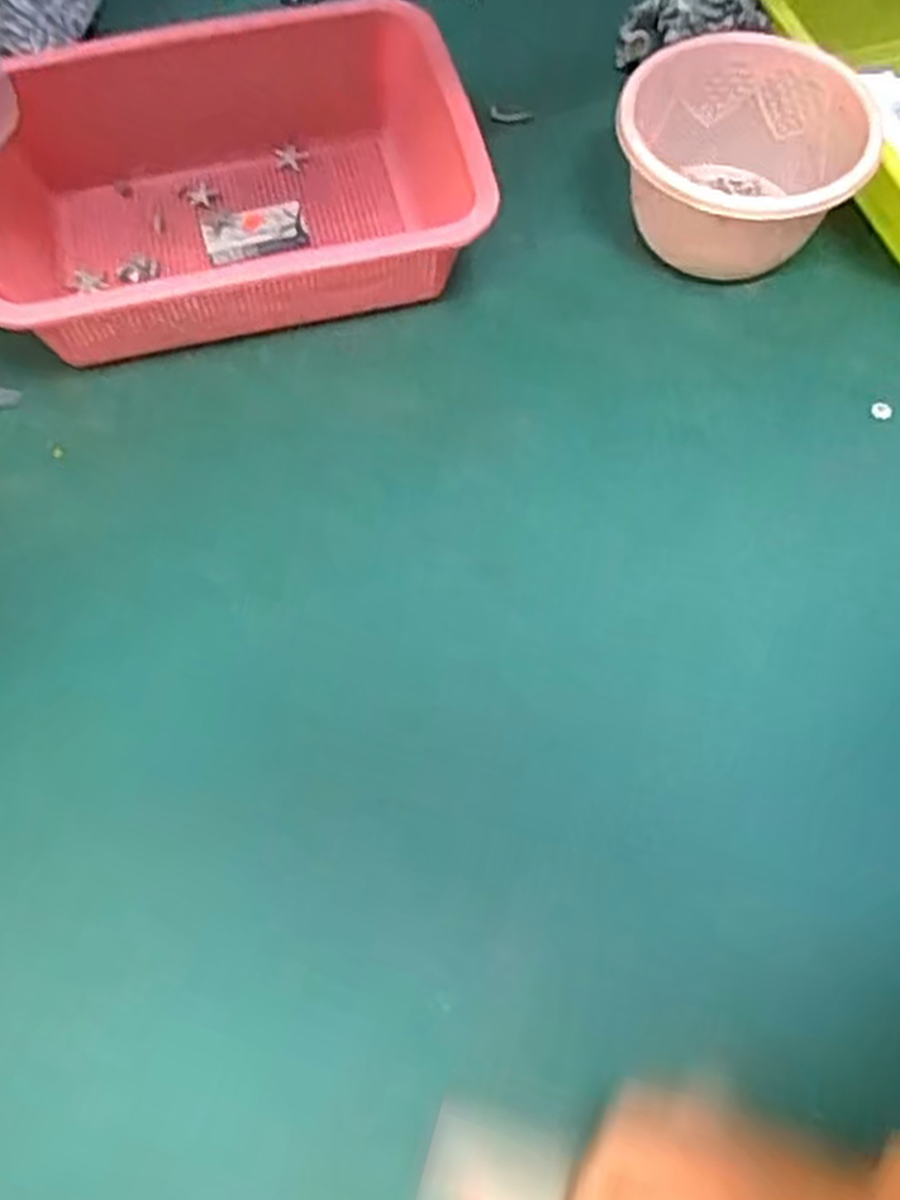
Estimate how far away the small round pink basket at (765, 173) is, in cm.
60.4
